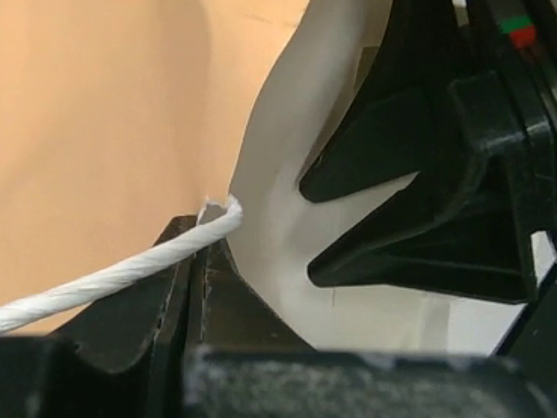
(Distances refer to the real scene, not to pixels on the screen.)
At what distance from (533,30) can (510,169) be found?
0.035 m

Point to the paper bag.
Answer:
[40, 101]

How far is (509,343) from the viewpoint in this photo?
17.83 inches

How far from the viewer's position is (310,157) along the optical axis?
0.896 feet

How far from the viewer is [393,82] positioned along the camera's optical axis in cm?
21.2

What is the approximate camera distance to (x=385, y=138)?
0.236m

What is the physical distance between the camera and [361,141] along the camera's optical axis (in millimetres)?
237

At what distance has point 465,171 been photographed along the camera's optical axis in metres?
0.158

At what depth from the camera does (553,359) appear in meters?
0.455

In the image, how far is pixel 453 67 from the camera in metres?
0.206

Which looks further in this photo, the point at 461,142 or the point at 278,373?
the point at 461,142

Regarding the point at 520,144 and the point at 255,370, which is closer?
the point at 255,370

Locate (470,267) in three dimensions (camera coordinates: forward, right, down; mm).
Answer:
(215, 66, 20)

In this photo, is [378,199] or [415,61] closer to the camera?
[415,61]

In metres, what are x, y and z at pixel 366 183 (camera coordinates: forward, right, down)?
(0.261, 0.037, -0.011)

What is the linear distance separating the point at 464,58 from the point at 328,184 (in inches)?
3.15

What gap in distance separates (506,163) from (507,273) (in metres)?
0.070

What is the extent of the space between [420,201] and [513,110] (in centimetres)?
5.3
